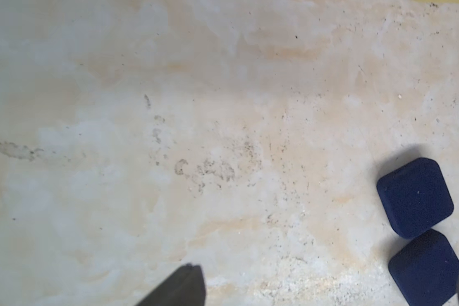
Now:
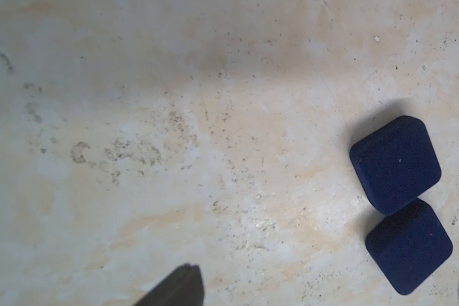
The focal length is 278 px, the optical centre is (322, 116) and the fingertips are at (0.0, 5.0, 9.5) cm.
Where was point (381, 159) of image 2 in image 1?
[402, 189]
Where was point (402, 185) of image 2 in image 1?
[421, 214]
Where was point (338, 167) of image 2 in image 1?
[367, 196]
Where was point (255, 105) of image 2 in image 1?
[305, 141]
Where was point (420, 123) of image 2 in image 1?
[435, 164]
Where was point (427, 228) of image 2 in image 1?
[442, 256]
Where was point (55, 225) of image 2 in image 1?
[154, 220]
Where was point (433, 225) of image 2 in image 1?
[447, 254]
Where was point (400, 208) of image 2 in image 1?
[418, 234]
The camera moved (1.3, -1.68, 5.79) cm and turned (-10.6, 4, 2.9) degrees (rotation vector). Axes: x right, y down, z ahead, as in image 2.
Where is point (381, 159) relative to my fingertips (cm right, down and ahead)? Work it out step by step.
In image 1: (402, 189)
Lens distortion: small, but non-square pixels can throw off triangulation
Depth by eye ≈ 19.6 cm
Right of the camera ≈ 4.1 cm
Down from the camera ≈ 2.8 cm
Offset = (right, down, depth) - fingertips = (4.1, 2.8, 19.6) - (0.0, 5.0, 9.5) = (4.1, -2.2, 10.1) cm
Between the fingers? no
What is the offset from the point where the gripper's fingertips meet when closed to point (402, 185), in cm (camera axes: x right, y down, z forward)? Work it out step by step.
In image 1: (421, 214)
Lens distortion: small, but non-square pixels can throw off triangulation
Depth by eye ≈ 20.3 cm
Right of the camera ≈ 5.9 cm
Down from the camera ≈ 4.7 cm
Offset = (right, down, depth) - fingertips = (5.9, 4.7, 20.3) - (0.0, 5.0, 9.5) = (5.9, -0.3, 10.8) cm
Between the fingers? no
